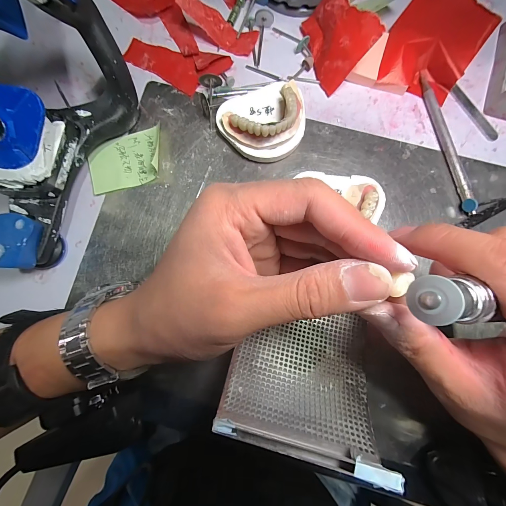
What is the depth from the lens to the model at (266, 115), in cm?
21.2
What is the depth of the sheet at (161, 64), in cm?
23.9
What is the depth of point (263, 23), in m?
0.229
